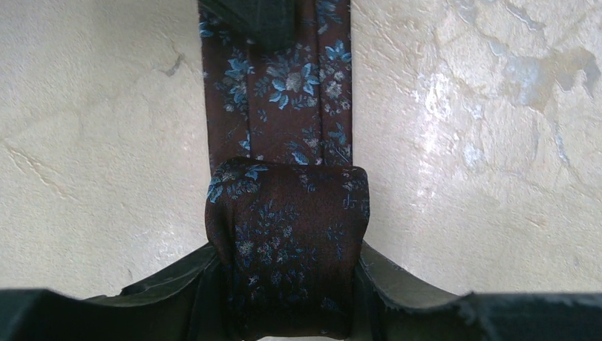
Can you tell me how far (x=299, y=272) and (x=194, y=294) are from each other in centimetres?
4.4

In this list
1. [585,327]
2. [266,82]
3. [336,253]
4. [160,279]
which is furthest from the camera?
[266,82]

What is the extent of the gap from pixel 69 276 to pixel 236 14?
14.7cm

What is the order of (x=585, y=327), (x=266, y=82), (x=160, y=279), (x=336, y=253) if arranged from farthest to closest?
(x=266, y=82)
(x=336, y=253)
(x=160, y=279)
(x=585, y=327)

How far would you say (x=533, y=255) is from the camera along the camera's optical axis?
6.05 inches

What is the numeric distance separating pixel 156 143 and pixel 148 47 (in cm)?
4.7

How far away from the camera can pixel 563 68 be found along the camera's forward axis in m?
0.153

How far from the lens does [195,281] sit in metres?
0.079

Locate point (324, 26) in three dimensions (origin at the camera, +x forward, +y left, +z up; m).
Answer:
(0.150, -0.011, 0.067)

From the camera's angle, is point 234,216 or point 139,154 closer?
point 234,216

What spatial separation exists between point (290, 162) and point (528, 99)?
0.121 meters

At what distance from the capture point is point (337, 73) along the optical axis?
0.493 feet

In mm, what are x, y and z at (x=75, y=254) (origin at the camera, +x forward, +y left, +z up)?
(158, 111, -41)

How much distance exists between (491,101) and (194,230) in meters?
0.158

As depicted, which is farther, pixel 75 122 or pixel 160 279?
pixel 75 122

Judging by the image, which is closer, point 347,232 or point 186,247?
point 347,232

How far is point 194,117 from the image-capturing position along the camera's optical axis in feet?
0.515

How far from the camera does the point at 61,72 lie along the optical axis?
158mm

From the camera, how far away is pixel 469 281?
0.506 ft

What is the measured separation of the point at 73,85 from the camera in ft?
0.518

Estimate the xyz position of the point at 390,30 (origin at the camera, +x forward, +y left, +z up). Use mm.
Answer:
(155, -43, 68)

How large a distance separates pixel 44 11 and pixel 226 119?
10.4 centimetres

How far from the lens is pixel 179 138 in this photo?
0.157 meters
